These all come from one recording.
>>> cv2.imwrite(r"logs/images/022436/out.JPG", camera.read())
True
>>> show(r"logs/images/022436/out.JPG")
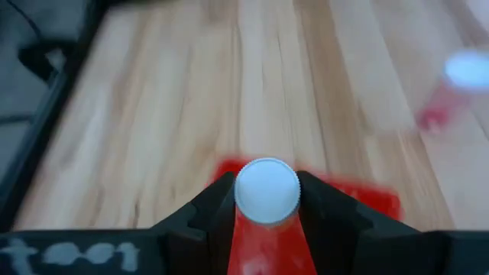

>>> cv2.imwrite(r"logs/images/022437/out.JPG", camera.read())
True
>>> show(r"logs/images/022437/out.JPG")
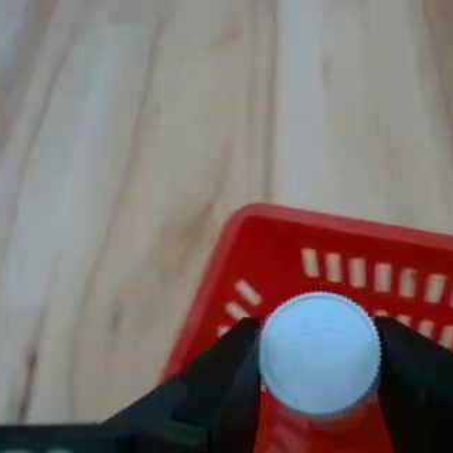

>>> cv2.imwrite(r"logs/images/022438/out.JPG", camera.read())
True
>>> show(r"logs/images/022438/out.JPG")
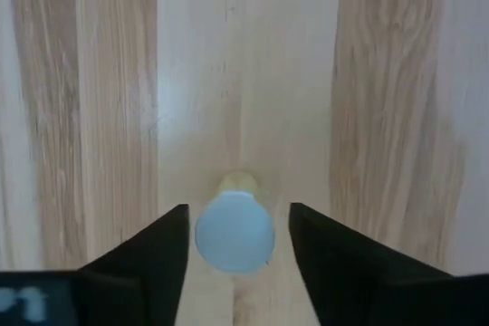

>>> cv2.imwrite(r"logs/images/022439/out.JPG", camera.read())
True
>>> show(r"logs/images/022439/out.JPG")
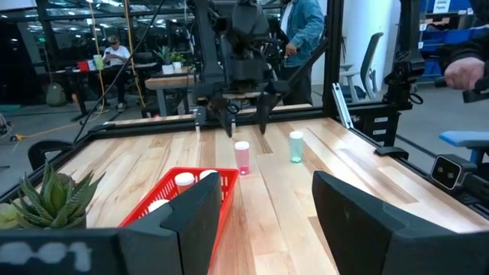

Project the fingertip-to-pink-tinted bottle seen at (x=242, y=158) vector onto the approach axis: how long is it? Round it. 34 centimetres from the fingertips.
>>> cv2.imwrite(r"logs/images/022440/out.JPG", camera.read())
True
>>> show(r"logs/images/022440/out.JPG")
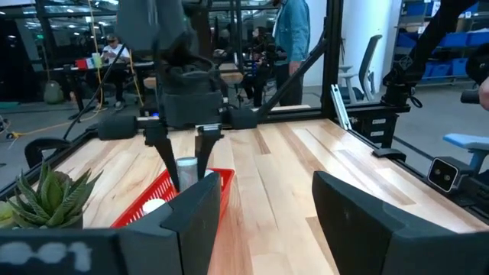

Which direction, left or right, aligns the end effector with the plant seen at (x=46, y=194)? From what I can see, left.
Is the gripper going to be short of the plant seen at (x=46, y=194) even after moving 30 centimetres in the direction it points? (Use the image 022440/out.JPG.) no
